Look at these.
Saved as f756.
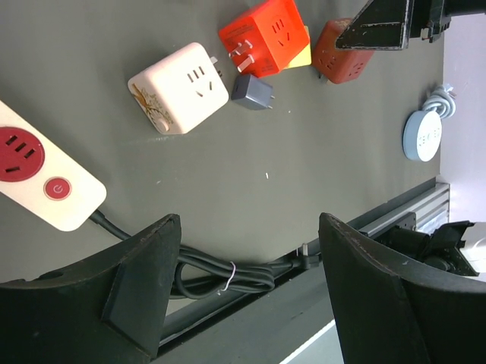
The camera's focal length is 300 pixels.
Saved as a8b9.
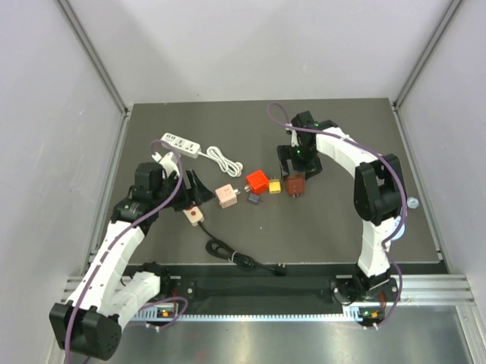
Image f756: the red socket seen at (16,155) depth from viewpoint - 20 cm
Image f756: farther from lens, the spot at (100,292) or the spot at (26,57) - the spot at (26,57)
